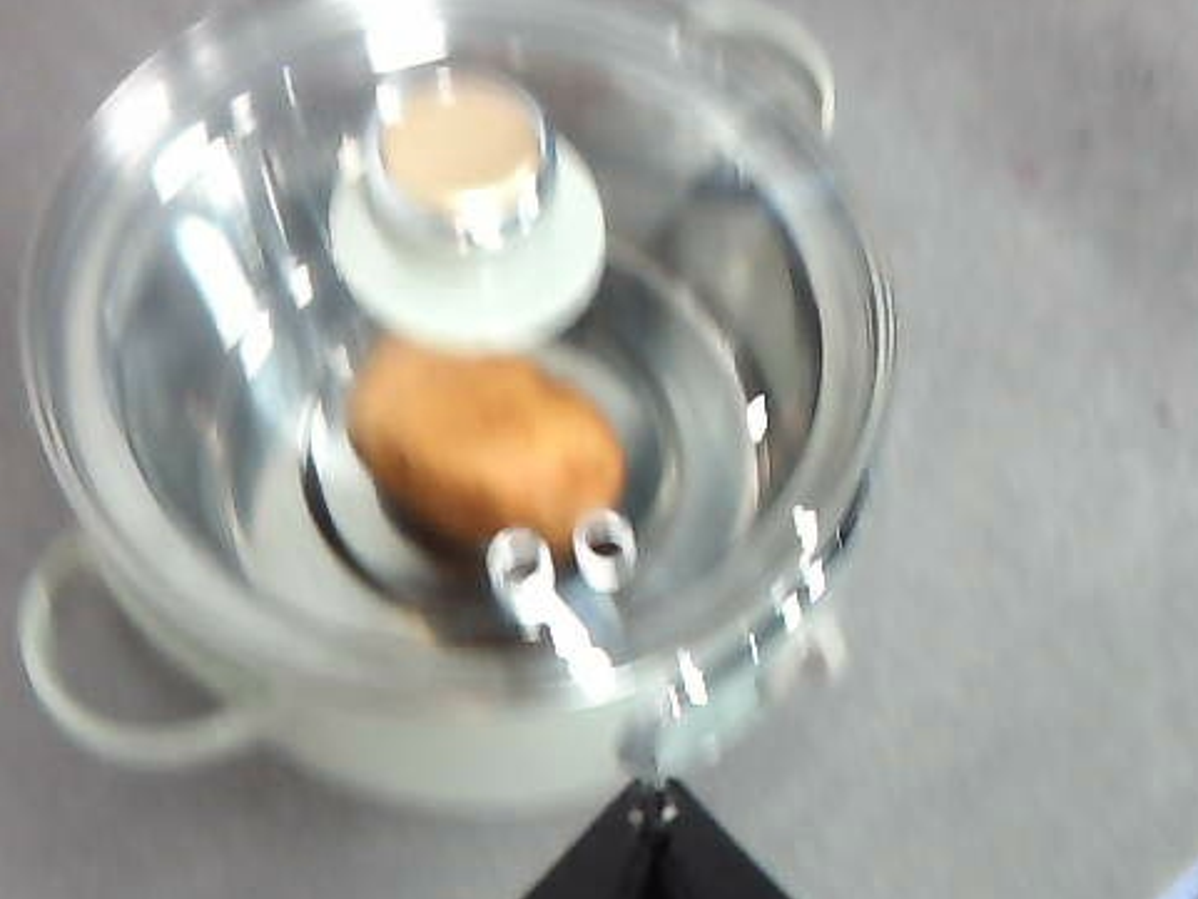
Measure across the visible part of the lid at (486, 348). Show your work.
Real span ~ 24.0 cm
Edge pixels: (26, 348), (890, 348)
Apparent span = 890 - 26 = 864 px
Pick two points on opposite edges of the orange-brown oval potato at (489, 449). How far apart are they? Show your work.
Real span ~ 9.4 cm
Edge pixels: (350, 430), (624, 469)
Apparent span = sqrt((624 - 350)**2 + (469 - 430)**2) = 277 px
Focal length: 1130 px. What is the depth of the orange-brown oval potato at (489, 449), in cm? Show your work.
Depth = focal length * real span / apparent span = 1130 * 9.4 / 277 = 38.3 cm
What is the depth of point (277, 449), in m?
0.39
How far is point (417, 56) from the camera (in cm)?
35.6
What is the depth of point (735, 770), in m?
0.42
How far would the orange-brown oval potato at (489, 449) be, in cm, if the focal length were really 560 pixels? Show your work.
Depth = focal length * real span / apparent span = 560 * 9.4 / 277 = 19.0 cm
